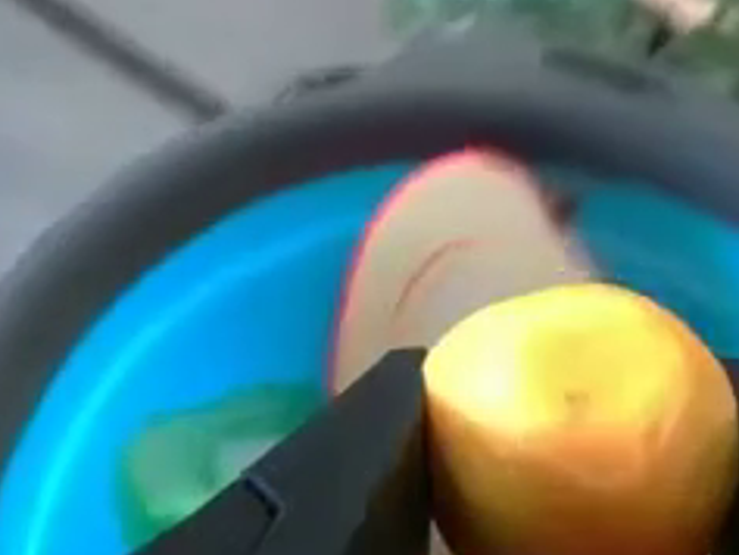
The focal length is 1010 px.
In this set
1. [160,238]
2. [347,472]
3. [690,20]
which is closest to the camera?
[347,472]

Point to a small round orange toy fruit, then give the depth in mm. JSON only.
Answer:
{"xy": [581, 447], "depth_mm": 84}

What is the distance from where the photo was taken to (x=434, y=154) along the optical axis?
206 mm

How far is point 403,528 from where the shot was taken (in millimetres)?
84

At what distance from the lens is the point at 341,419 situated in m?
0.09

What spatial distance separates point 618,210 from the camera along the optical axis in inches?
8.49

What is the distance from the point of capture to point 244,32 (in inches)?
78.79

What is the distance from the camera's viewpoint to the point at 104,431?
0.17m

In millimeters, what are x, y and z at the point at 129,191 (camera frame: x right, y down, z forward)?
(-40, -15, 175)

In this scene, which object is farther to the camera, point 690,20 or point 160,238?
point 690,20

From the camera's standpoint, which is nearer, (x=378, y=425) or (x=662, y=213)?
(x=378, y=425)

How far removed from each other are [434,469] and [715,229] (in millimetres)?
144

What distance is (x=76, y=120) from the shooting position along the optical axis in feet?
5.79

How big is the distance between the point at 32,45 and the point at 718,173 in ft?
6.04

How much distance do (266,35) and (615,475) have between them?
6.551ft

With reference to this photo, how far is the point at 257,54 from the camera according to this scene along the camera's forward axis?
1.96 meters

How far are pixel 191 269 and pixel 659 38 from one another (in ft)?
0.49

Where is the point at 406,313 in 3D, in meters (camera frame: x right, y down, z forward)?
(0.007, 0.007, 0.190)
